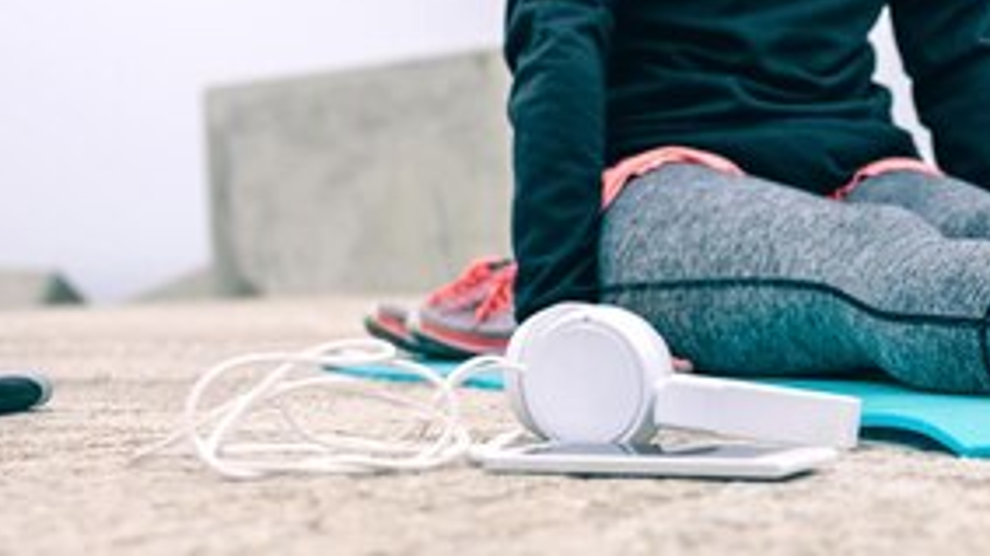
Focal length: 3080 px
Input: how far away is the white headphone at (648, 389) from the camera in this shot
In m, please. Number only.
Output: 1.450
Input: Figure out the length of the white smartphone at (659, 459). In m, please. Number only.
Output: 0.158
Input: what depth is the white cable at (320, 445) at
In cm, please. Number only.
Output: 147.2
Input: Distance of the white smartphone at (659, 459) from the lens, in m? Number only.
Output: 1.399
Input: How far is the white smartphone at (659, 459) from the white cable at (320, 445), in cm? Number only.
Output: 18.2
